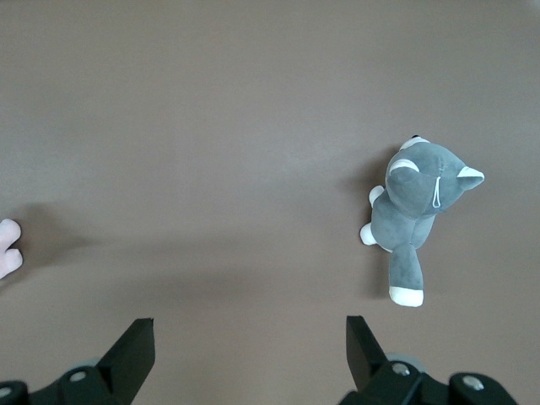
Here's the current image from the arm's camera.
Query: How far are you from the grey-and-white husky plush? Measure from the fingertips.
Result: approximately 40.0 cm
